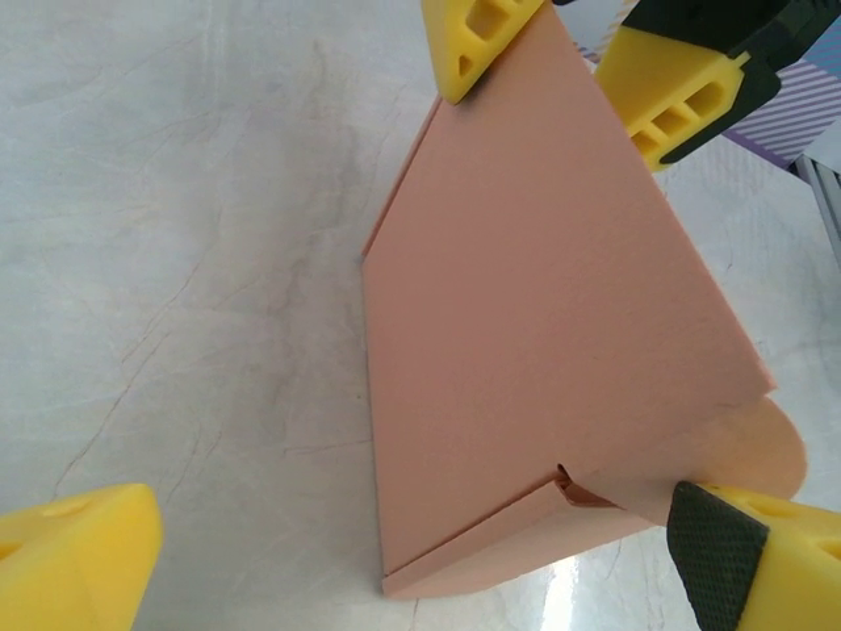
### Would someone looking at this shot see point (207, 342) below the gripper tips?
no

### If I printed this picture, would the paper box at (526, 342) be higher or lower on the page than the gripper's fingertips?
higher

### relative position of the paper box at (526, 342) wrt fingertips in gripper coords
1.0 in right, 0.6 in up and 1.3 in forward

